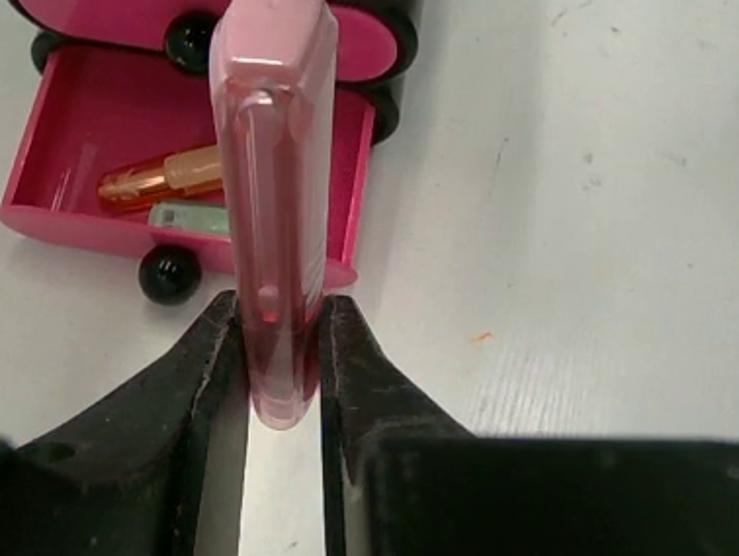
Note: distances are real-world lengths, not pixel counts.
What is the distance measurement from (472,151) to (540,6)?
12.2cm

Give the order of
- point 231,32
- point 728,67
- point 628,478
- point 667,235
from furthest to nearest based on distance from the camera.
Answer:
point 728,67, point 667,235, point 231,32, point 628,478

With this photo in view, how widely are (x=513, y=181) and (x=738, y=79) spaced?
0.17 m

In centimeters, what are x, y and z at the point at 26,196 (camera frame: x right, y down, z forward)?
(-17.0, -4.0, 36.7)

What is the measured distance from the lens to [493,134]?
0.45m

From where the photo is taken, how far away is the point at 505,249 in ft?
1.38

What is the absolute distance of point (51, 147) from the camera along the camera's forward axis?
1.272ft

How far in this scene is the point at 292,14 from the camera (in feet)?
0.28

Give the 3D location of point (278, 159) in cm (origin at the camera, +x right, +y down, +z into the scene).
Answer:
(-1.1, -1.4, 8.8)

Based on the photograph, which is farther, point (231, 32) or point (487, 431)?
point (487, 431)

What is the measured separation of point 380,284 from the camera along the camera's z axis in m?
0.40

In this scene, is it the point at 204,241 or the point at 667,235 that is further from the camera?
the point at 667,235

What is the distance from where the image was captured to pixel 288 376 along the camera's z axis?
130mm

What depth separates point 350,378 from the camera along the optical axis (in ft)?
0.33

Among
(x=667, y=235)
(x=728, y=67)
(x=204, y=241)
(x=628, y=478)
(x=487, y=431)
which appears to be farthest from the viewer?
(x=728, y=67)

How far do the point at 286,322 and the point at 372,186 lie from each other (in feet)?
1.03

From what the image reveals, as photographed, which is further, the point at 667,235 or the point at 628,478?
the point at 667,235

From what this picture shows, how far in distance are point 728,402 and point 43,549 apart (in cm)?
41.1

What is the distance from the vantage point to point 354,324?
0.411ft

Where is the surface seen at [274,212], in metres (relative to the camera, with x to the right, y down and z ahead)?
(-0.012, -0.008, 0.096)

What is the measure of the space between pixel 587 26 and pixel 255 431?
1.061ft

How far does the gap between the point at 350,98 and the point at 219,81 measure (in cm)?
30.9

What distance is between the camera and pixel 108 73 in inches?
16.27
